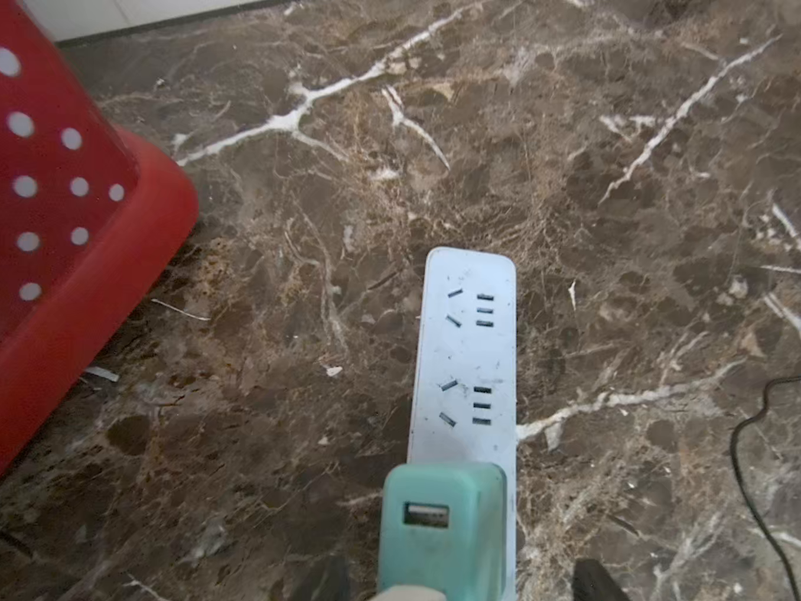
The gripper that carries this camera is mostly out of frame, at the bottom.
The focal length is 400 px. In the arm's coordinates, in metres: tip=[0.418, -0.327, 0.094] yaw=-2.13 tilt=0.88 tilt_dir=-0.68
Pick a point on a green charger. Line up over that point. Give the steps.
Green charger: pixel (442, 553)
Where the gripper would land: (457, 579)
Gap right in the picture ≈ -0.003 m
Gap up in the picture ≈ 0.005 m
Picture right, in the arm's axes = (cos(yaw), sin(yaw)) = (cos(-2.13), sin(-2.13)) = (-0.531, -0.848)
Picture up, in the arm's axes = (-sin(yaw), cos(yaw)) = (0.848, -0.531)
Move = gap right × picture right + gap up × picture up = -0.003 × (-0.531, -0.848) + 0.005 × (0.848, -0.531) = (0.006, 0.000) m
New position = tip + move = (0.418, -0.327) + (0.006, 0.000) = (0.424, -0.327) m
Length of the move = √(0.006² + 0.000²) = 0.006 m
Lined up before moving (within 0.02 m)? 0.006 < 0.02, so yes
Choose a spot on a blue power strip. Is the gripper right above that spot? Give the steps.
Blue power strip: pixel (462, 344)
Where the gripper would land: (457, 579)
Gap right in the picture ≈ 0.010 m
Gap up in the picture ≈ 0.080 m
Picture right, in the arm's axes = (cos(yaw), sin(yaw)) = (cos(-2.13), sin(-2.13)) = (-0.531, -0.848)
Picture up, in the arm's axes = (-sin(yaw), cos(yaw)) = (0.848, -0.531)
Move = gap right × picture right + gap up × picture up = 0.010 × (-0.531, -0.848) + 0.080 × (0.848, -0.531) = (0.063, -0.051) m
New position = tip + move = (0.418, -0.327) + (0.063, -0.051) = (0.481, -0.378) m
Length of the move = √(0.063² + (-0.051)²) = 0.081 m
Lined up (within 0.02 m)? 0.081 ≥ 0.02, so no
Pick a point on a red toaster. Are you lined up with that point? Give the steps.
Red toaster: pixel (5, 245)
Where the gripper would land: (457, 579)
Gap right in the picture ≈ -0.142 m
Gap up in the picture ≈ 0.089 m
Picture right, in the arm's axes = (cos(yaw), sin(yaw)) = (cos(-2.13), sin(-2.13)) = (-0.531, -0.848)
Picture up, in the arm's axes = (-sin(yaw), cos(yaw)) = (0.848, -0.531)
Move = gap right × picture right + gap up × picture up = -0.142 × (-0.531, -0.848) + 0.089 × (0.848, -0.531) = (0.151, 0.073) m
New position = tip + move = (0.418, -0.327) + (0.151, 0.073) = (0.569, -0.254) m
Length of the move = √(0.151² + 0.073²) = 0.168 m
Lined up (within 0.02 m)? 0.168 ≥ 0.02, so no
